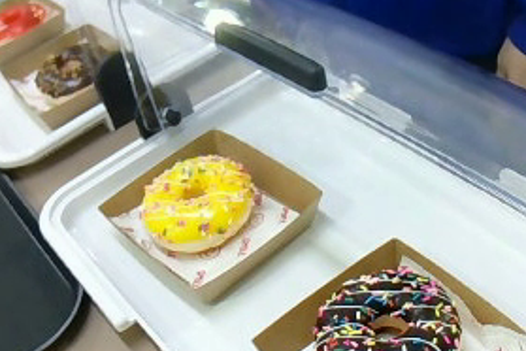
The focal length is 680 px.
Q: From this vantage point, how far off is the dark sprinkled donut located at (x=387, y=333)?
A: I'd estimate 42.2 centimeters.
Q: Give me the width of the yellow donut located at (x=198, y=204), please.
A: roughly 9.0 centimeters
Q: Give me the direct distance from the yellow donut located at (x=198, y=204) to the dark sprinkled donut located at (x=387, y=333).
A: Best guess: 19.4 centimeters.
